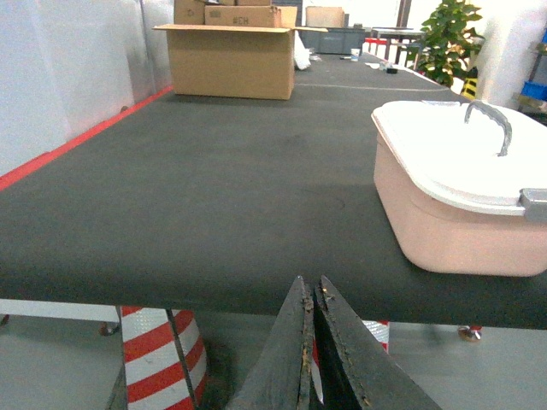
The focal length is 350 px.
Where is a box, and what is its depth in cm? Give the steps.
Position in the image: (248, 16)
Edge pixels: (205, 16), (280, 16)
Apparent span = 280 − 205 = 75 px
Real span ≈ 27.2 cm
Depth = focal length × real span / apparent span = 350 × 27.2 / 75 = 126.9 cm
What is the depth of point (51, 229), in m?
0.54
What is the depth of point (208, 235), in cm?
52.8
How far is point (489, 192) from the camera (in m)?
0.33
